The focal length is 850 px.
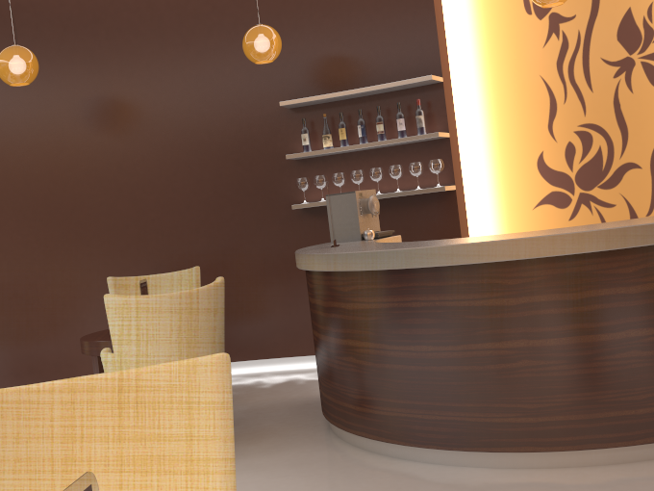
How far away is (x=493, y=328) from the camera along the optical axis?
4.10 meters

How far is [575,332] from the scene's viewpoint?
13.2ft

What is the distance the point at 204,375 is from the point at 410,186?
16.8 feet

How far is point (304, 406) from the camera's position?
5949 millimetres

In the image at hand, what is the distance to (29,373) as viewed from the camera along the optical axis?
7.52 meters

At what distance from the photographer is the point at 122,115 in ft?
24.6

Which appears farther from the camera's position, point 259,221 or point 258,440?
point 259,221

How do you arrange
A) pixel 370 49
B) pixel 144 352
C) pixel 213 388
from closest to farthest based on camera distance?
pixel 213 388 → pixel 144 352 → pixel 370 49

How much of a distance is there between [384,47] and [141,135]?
7.44ft

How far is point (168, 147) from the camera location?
7.49m

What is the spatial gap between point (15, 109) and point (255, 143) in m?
2.17

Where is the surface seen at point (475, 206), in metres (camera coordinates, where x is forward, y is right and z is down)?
(7.65, 1.32, -0.35)

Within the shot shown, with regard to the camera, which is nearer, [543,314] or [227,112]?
[543,314]

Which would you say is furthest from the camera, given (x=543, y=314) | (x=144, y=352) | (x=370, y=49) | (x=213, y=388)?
(x=370, y=49)

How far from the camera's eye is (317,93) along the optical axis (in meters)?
7.24

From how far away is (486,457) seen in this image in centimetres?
421

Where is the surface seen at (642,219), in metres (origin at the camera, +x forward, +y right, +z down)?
(4.30, 1.56, -0.13)

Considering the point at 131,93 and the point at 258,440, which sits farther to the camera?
the point at 131,93

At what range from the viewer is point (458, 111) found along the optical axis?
7647 millimetres

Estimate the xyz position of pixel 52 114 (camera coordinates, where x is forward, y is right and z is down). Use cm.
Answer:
(747, -245, -117)

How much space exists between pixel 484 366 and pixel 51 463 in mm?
2492

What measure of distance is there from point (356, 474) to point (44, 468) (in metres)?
2.47

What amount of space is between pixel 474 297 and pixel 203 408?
90.1 inches
